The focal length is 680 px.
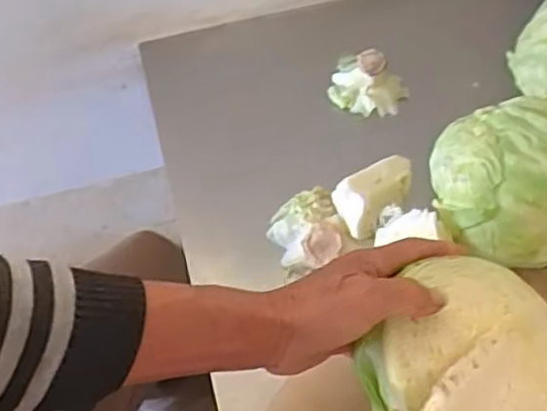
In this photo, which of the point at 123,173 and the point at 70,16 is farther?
the point at 123,173

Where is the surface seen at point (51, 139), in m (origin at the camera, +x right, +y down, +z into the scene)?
(-0.255, -0.076, 0.790)

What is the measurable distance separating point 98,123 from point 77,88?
2.04 inches

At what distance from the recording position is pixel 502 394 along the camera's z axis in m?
0.397

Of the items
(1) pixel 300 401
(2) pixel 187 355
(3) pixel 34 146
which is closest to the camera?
(2) pixel 187 355

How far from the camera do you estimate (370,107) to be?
0.655 metres

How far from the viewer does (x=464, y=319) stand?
408 mm

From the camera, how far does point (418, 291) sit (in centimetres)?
38.8

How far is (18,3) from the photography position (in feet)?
2.165

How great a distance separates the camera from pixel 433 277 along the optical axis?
0.418 metres

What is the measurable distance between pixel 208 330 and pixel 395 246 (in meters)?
0.134

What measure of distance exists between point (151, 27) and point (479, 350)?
48.9 centimetres

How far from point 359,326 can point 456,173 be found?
0.593 ft

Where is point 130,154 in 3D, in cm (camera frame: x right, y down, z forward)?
(-17.5, -6.2, 83.3)

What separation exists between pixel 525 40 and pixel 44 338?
467 mm

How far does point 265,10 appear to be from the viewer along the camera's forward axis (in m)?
0.740

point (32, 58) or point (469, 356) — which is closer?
point (469, 356)

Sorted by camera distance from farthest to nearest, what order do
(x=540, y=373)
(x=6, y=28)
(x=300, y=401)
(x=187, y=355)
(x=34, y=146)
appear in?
(x=34, y=146) > (x=6, y=28) > (x=300, y=401) > (x=540, y=373) > (x=187, y=355)

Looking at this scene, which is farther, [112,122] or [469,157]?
[112,122]

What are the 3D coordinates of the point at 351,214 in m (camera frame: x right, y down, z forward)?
(0.064, 0.007, 0.554)

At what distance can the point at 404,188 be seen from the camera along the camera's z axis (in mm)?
578

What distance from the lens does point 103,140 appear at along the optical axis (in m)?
0.809

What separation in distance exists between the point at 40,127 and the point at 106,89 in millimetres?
90
